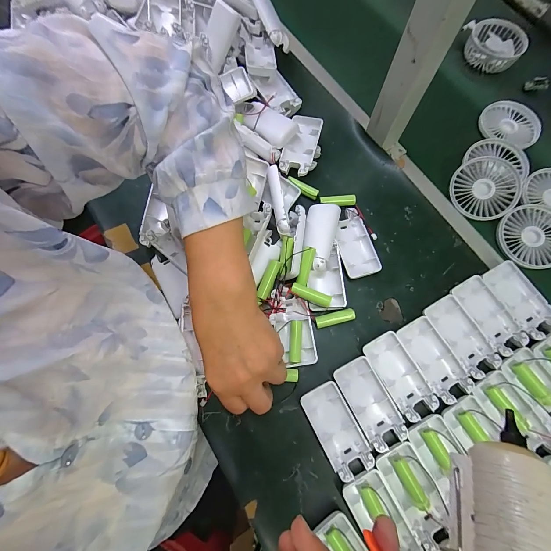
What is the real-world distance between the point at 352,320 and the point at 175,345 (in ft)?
0.689

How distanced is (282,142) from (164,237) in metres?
0.209

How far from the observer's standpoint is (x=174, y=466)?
23.5cm

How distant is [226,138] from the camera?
241mm

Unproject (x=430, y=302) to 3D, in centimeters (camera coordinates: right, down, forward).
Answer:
(19.5, 3.4, 34.6)

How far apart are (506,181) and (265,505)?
1.705 ft

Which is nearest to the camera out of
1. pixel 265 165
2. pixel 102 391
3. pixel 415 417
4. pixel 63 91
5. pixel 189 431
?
pixel 63 91

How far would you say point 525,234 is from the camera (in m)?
0.378

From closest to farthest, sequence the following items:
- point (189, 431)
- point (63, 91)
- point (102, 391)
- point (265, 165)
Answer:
point (63, 91) → point (102, 391) → point (189, 431) → point (265, 165)

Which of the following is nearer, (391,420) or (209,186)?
(209,186)

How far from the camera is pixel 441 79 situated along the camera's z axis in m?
0.465

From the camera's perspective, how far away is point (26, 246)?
0.159 meters

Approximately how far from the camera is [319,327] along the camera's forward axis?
342 millimetres

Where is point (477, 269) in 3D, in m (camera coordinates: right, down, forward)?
(0.261, -0.008, 0.356)

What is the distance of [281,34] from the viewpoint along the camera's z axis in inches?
16.80

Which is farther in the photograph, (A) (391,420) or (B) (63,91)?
(A) (391,420)

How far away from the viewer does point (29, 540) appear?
163 millimetres

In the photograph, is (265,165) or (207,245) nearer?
(207,245)

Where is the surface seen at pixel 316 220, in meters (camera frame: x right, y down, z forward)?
(0.055, -0.074, 0.370)

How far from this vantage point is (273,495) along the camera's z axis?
11.81 inches

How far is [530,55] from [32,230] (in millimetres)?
801

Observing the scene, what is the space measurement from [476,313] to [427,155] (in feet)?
0.987

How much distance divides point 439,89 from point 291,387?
1.776 feet
